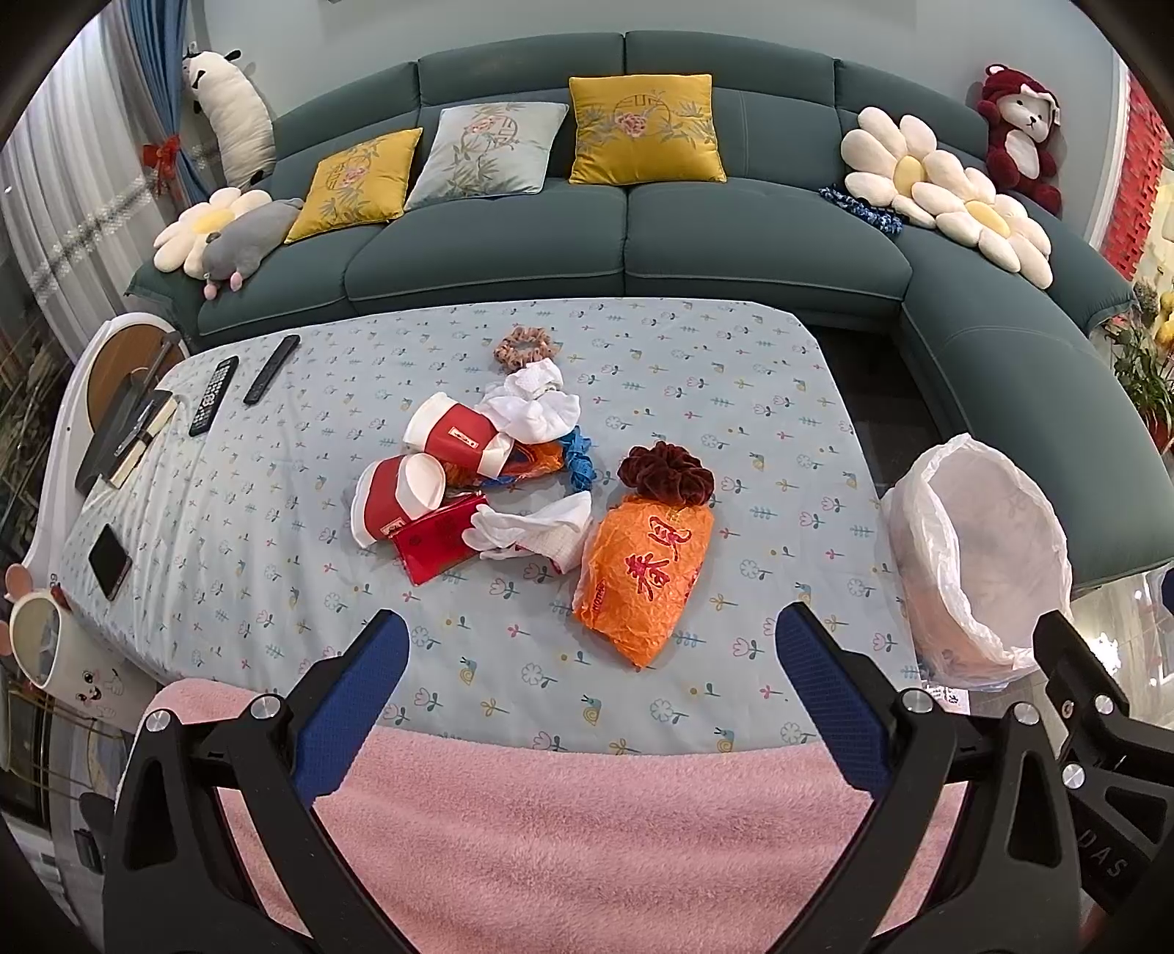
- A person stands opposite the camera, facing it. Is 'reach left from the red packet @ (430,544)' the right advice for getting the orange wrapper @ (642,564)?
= yes
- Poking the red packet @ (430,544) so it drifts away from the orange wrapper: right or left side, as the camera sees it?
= right
